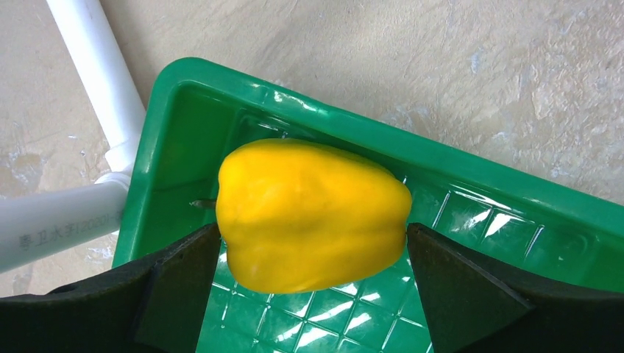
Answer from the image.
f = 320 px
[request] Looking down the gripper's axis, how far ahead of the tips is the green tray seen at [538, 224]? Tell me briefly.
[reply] The green tray is 21 mm ahead.
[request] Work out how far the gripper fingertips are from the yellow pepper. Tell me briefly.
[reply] My estimate: 29 mm.
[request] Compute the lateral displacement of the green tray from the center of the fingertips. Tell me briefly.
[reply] For the green tray: 125 mm right.
